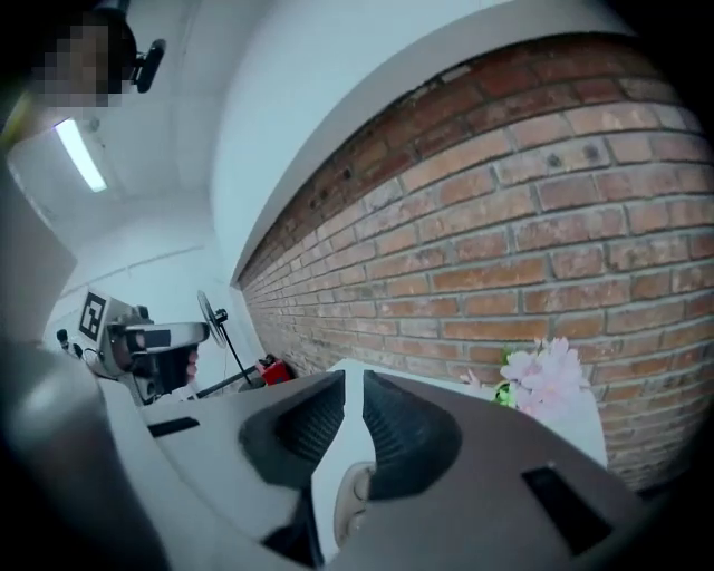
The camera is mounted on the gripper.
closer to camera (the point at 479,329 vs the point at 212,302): The point at 479,329
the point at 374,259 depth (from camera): 455 millimetres
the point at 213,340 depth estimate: 1849 millimetres
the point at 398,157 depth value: 321 millimetres
